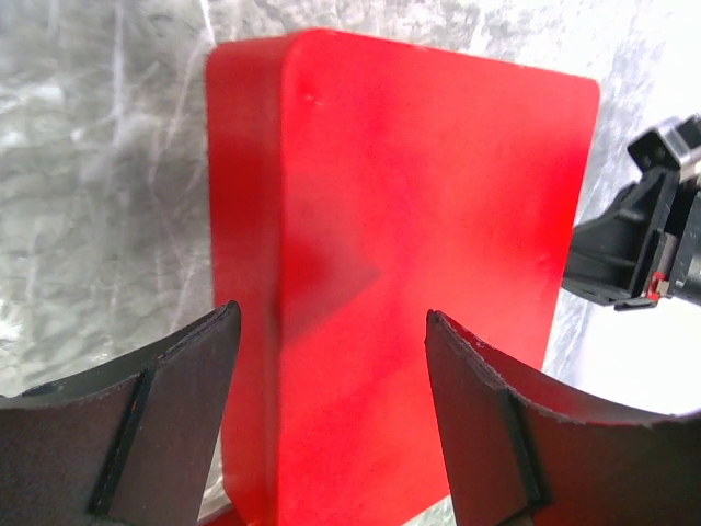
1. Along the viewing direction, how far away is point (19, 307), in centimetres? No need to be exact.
15 cm
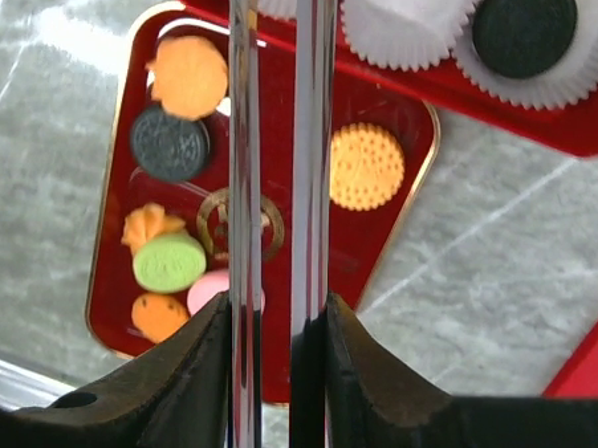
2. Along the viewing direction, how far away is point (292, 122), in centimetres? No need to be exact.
29 cm
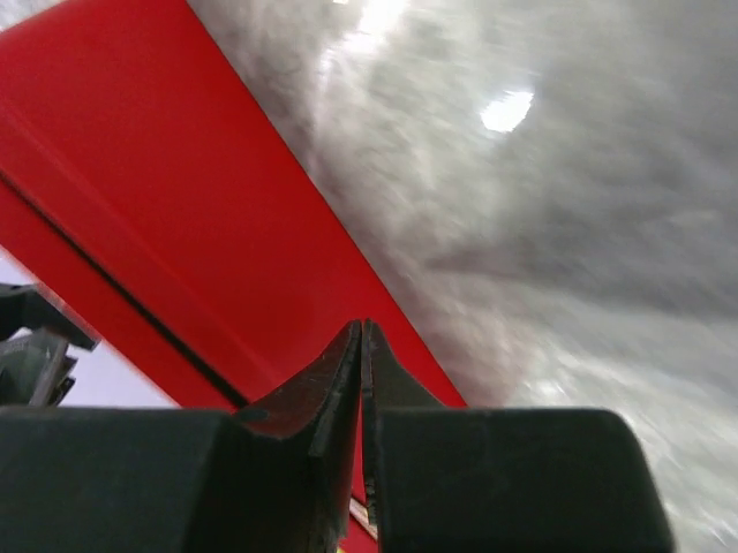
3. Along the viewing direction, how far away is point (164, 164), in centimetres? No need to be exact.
11 cm
